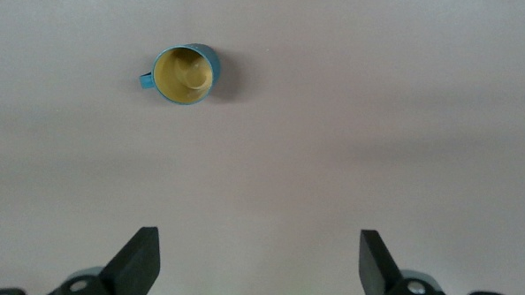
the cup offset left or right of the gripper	Left by 14.6 cm
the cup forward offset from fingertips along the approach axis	40.4 cm
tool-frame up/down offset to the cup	Up by 8.0 cm
